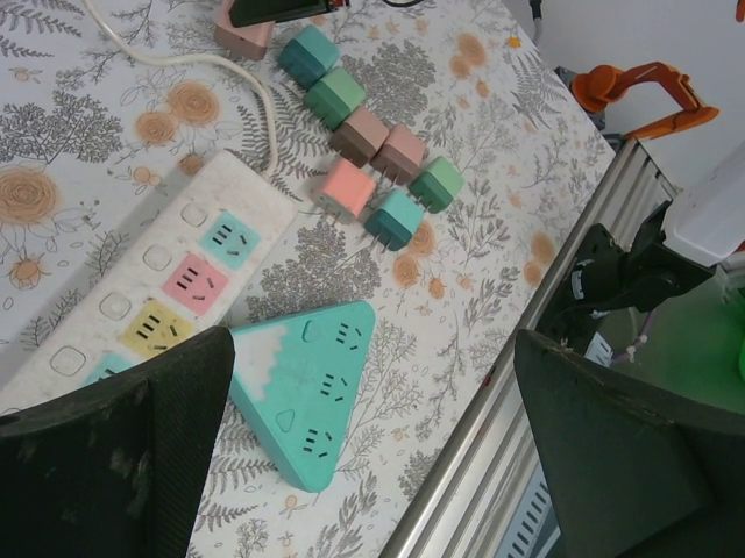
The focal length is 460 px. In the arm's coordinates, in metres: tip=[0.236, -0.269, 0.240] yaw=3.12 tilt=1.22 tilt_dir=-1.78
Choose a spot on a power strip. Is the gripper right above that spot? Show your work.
Power strip: pixel (250, 201)
Going straight down, the gripper lands at: (248, 379)
Offset right in the image ≈ -0.008 m
Offset up in the image ≈ 0.137 m
Image right, in the arm's axes = (cos(yaw), sin(yaw)) = (cos(3.12), sin(3.12)) = (-1.000, 0.022)
Image up, in the arm's axes = (-sin(yaw), cos(yaw)) = (-0.022, -1.000)
Move = offset right × image right + offset up × image up = -0.008 × (-1.000, 0.022) + 0.137 × (-0.022, -1.000) = (0.005, -0.137) m
Goal = tip + move = (0.236, -0.269) + (0.005, -0.137) = (0.241, -0.406) m
Distance to move = √(0.005² + (-0.137)²) = 0.137 m
Lined up (within 0.02 m)? 0.137 ≥ 0.02, so no
